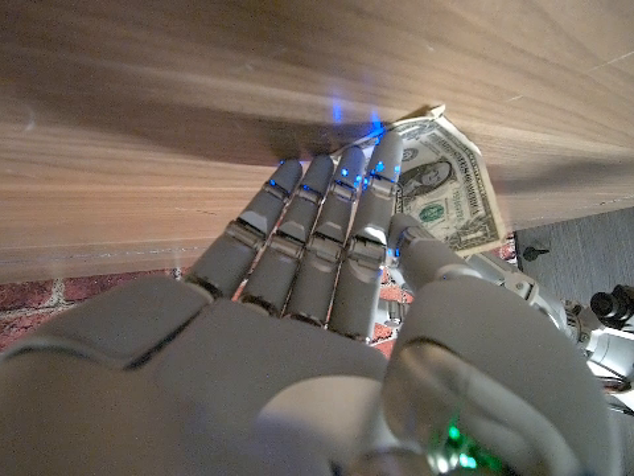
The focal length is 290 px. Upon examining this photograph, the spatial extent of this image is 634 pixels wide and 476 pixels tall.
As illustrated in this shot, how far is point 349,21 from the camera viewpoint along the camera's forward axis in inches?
3.34

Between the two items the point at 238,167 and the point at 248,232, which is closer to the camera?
the point at 248,232

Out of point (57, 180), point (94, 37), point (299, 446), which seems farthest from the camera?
point (57, 180)

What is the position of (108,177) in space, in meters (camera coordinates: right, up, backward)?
(-0.109, 0.029, -0.165)

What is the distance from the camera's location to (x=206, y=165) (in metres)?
0.166

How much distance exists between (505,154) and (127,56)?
0.227m

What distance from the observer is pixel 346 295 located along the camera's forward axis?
94 millimetres

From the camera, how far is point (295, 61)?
0.319 ft

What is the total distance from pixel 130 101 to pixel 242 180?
0.083 metres

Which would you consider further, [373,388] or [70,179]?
[70,179]

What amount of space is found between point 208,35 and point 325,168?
0.061 metres

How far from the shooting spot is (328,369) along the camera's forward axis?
0.215 feet

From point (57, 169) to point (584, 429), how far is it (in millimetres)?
208

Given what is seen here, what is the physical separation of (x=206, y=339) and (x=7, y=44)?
0.087 meters

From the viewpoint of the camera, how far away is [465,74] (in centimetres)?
11.4

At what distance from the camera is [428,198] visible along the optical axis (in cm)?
15.0

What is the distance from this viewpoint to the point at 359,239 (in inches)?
4.12

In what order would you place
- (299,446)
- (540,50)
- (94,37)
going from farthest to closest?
(540,50) → (94,37) → (299,446)

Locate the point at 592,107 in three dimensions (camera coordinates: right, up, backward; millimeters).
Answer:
(156, 68, -157)

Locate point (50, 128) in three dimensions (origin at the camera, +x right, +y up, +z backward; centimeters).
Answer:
(-9.9, 3.7, -11.9)

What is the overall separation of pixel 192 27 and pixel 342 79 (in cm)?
5.0

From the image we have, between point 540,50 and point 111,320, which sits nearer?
point 111,320

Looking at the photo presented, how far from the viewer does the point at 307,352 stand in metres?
0.068
